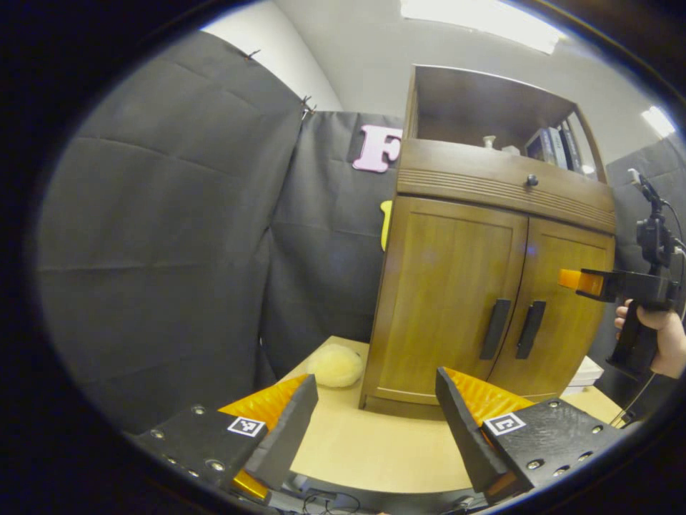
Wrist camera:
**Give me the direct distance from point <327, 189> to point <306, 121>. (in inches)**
18.9in or so.

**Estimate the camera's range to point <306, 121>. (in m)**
Estimated at 0.989m.

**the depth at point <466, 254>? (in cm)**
About 36.0cm from the camera.

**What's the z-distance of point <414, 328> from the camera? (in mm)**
Roughly 389mm.

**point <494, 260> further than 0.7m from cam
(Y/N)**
N

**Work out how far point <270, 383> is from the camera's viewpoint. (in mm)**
It's about 986mm away.

